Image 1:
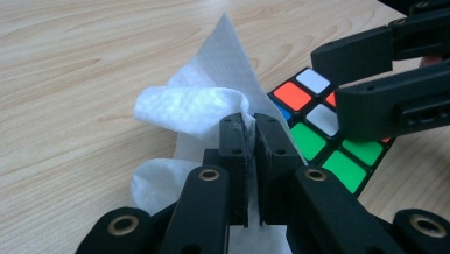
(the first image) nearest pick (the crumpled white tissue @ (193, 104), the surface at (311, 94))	The crumpled white tissue @ (193, 104).
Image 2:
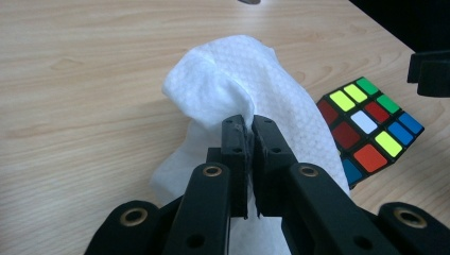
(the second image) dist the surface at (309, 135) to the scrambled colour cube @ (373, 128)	6 cm.
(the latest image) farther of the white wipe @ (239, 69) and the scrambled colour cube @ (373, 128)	The scrambled colour cube.
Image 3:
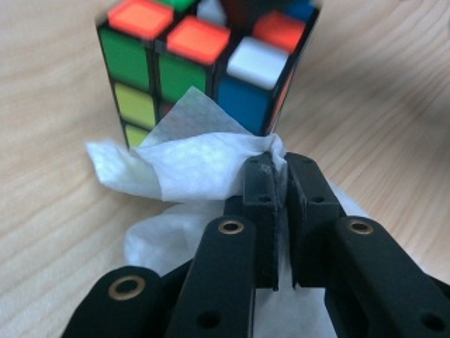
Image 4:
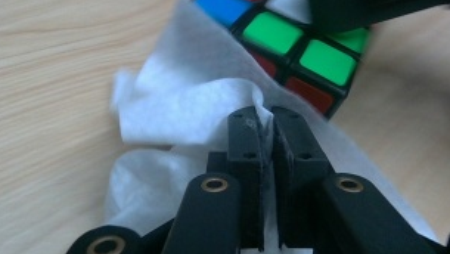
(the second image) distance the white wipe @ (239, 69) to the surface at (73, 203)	12 cm.
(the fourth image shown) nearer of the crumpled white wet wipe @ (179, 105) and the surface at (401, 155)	The crumpled white wet wipe @ (179, 105).
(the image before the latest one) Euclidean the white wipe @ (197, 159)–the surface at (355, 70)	14 cm.
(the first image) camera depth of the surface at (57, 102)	16 cm.
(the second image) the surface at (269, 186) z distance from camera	7 cm.
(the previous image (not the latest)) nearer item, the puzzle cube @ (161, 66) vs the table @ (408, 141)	The puzzle cube.
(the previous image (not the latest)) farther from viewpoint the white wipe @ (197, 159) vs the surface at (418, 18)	The surface at (418, 18).
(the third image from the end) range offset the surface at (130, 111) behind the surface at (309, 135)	6 cm.
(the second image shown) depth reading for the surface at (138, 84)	19 cm.
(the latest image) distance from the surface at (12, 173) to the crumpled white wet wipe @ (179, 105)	7 cm.
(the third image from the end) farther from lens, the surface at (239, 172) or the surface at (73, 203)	The surface at (73, 203).
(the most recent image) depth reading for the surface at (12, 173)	12 cm.
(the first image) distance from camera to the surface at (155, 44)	22 cm.
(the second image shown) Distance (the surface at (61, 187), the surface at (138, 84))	9 cm.
